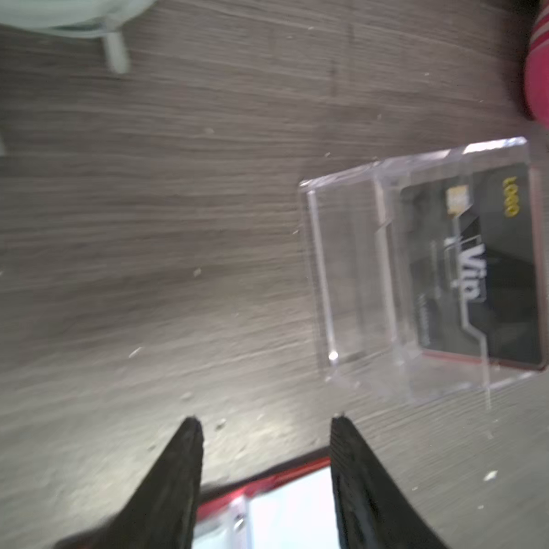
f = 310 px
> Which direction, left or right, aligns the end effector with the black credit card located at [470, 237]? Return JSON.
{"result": "right"}
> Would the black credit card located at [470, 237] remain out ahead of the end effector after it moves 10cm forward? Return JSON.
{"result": false}
